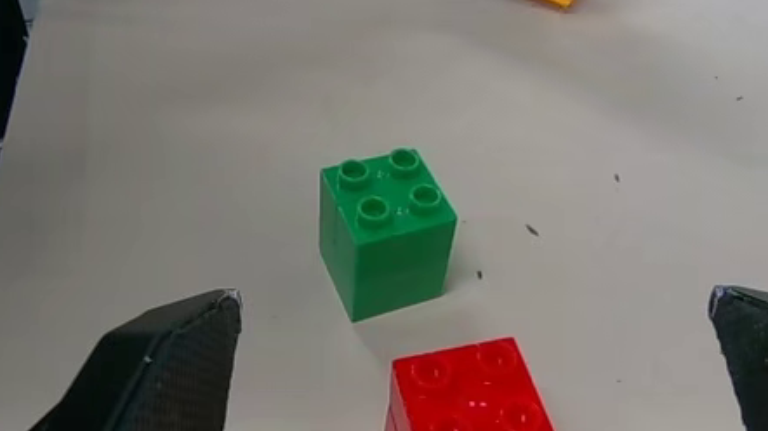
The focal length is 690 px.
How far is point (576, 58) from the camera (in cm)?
29.9
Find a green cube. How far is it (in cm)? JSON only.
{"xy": [388, 219], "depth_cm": 18.0}
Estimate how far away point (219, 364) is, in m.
0.093
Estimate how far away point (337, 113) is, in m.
0.259
